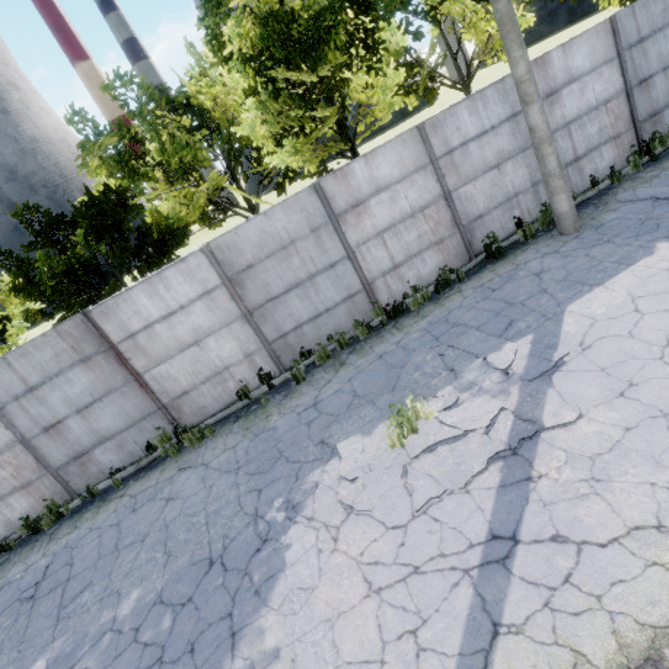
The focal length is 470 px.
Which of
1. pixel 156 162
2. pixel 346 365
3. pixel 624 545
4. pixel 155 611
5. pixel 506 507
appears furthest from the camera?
pixel 156 162

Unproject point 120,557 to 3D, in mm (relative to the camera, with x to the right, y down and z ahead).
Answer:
(-3835, 3997, 8532)

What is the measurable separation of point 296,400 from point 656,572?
7.28 metres

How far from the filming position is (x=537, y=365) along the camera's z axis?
7387 mm

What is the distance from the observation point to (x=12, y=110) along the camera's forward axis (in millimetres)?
65492

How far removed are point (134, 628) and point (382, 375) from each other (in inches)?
229

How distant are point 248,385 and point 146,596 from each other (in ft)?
17.4

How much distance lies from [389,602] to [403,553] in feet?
2.00

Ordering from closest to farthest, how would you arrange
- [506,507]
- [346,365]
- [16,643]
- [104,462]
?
[506,507], [16,643], [346,365], [104,462]

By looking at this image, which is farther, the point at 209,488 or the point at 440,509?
the point at 209,488

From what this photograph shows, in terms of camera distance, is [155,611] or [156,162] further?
[156,162]

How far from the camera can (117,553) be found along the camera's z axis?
28.5ft

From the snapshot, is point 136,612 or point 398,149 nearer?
point 136,612

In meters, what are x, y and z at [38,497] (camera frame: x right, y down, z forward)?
(-7.02, 3.87, 11.32)

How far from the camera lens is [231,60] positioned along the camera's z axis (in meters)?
12.0

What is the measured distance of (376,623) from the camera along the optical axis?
514 cm

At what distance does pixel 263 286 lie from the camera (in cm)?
1107

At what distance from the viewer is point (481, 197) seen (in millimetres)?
11929

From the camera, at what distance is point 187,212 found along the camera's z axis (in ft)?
55.0

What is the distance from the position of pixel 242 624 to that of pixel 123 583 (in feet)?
9.89

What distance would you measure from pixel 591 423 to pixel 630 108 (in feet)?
34.9

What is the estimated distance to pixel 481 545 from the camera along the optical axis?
17.4ft

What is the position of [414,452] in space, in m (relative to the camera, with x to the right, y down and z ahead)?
(1.23, 1.79, 7.09)
